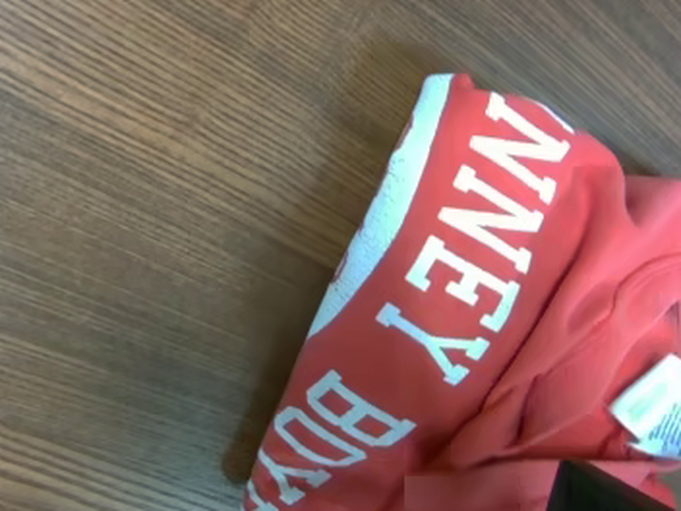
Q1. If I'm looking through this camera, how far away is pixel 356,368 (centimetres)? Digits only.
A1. 25.7

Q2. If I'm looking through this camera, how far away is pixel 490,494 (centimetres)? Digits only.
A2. 27.0

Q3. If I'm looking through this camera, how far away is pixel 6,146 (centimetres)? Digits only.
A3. 20.3

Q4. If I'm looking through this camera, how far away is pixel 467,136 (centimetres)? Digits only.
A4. 24.3

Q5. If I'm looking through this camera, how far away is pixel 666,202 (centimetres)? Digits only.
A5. 28.4

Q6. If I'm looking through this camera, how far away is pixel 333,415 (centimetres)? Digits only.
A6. 26.1

